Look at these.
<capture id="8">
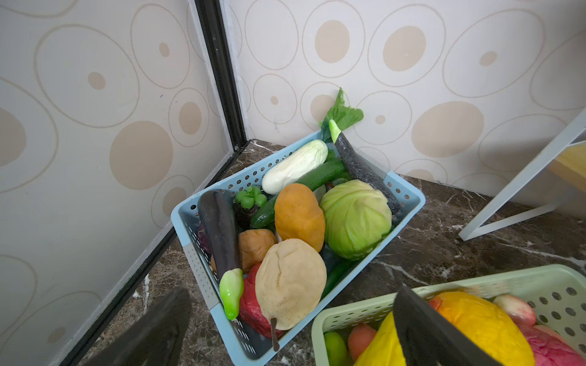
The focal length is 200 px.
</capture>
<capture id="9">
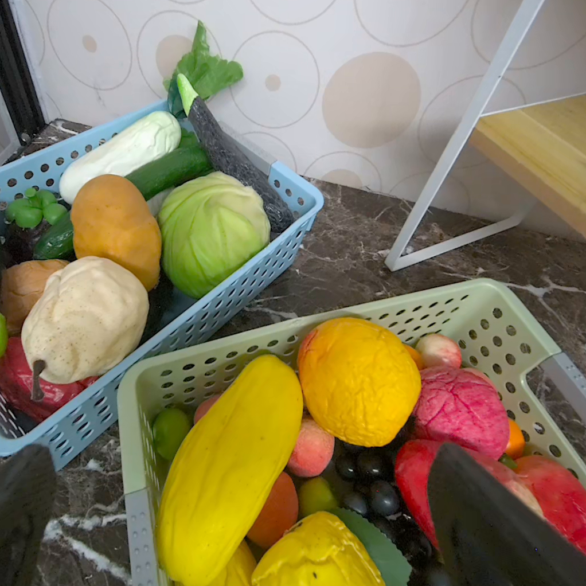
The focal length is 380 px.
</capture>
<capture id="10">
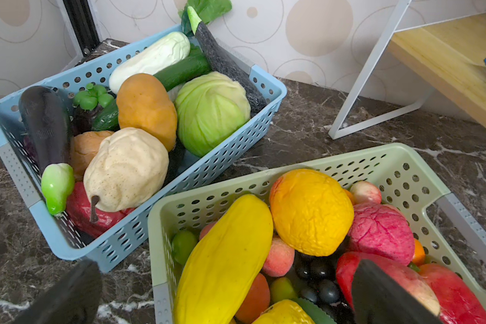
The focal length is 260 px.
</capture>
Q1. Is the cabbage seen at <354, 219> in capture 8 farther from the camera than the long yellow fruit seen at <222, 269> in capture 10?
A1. yes

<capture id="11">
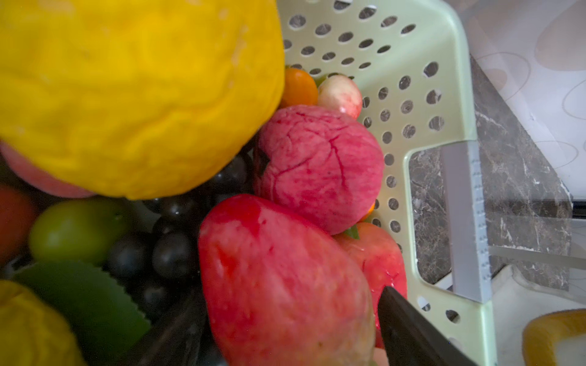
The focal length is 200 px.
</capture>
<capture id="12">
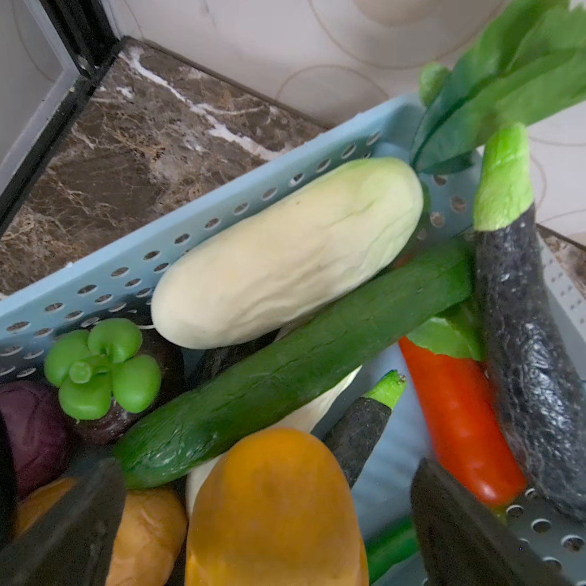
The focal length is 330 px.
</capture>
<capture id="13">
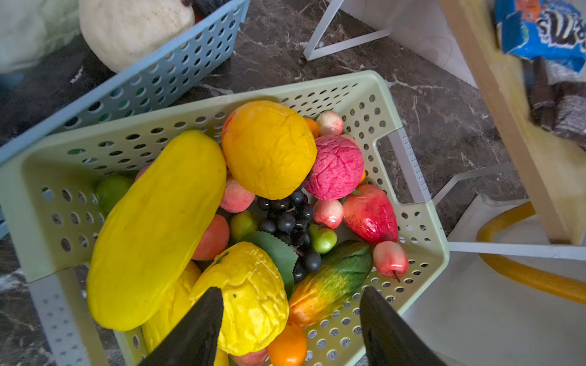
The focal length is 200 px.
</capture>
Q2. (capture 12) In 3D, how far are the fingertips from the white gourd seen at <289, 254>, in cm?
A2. 7.7 cm

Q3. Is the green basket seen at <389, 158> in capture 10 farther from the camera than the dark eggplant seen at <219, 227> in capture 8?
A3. yes

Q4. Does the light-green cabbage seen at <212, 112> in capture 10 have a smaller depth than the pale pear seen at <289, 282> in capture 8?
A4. no

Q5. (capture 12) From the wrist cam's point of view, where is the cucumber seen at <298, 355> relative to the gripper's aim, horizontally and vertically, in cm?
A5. right 1.5 cm, up 0.7 cm

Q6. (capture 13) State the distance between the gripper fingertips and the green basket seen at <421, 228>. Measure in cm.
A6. 20.2 cm

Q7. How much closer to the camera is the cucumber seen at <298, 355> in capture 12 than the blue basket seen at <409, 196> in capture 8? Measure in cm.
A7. 16.5 cm

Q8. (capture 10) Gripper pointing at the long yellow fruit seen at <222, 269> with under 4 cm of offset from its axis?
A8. no

